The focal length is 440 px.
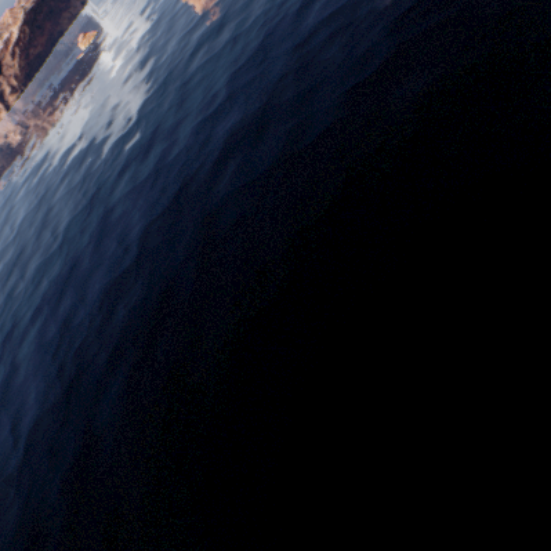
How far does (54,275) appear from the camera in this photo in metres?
52.1

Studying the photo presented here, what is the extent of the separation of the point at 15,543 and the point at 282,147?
119 ft

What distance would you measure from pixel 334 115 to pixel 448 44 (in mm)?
8752

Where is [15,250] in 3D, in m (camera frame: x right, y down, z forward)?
(-39.26, -3.75, 65.99)

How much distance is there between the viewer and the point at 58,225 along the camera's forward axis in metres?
59.9

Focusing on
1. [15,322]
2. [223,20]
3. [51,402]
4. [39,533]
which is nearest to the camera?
[39,533]

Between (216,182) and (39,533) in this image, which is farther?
(216,182)

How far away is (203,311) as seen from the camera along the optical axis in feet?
105

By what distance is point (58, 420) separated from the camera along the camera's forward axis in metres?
36.5

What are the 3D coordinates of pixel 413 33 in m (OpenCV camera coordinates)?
(10.21, -17.94, 33.09)

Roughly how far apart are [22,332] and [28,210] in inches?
1215

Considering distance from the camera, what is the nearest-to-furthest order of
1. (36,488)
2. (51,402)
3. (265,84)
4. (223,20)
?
(36,488) → (51,402) → (265,84) → (223,20)

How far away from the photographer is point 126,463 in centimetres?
2911

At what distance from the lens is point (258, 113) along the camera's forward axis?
41299 mm

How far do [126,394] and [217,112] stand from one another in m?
30.2

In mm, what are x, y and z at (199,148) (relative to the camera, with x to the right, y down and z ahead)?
(-7860, -13044, 45299)

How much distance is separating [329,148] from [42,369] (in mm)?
33969

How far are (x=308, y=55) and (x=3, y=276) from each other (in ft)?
172

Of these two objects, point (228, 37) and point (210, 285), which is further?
point (228, 37)

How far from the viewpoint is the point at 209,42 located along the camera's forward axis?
59149 millimetres

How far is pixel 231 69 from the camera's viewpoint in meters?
50.2

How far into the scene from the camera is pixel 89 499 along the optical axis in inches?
1166
